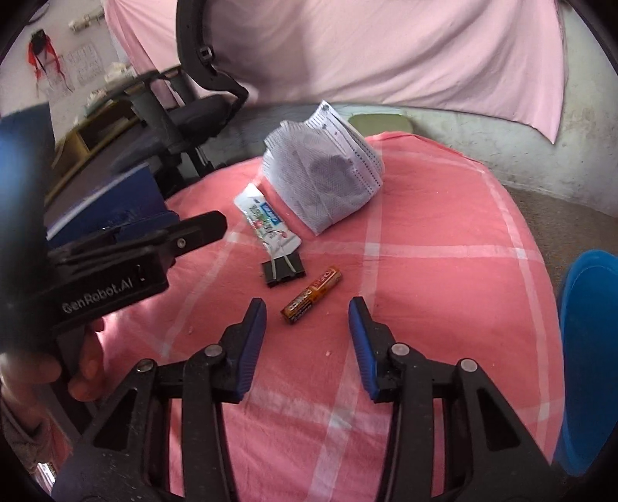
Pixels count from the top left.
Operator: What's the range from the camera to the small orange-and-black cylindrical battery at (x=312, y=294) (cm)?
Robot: 12.3
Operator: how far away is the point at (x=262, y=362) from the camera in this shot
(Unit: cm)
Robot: 10.4
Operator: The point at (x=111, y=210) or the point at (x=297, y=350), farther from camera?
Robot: point at (x=111, y=210)
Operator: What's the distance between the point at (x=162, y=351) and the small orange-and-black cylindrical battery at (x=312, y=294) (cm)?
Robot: 9.8
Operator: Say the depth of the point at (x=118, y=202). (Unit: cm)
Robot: 17.8
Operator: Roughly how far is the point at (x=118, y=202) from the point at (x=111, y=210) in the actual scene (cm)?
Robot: 1.2
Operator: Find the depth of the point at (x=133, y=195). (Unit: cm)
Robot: 19.4
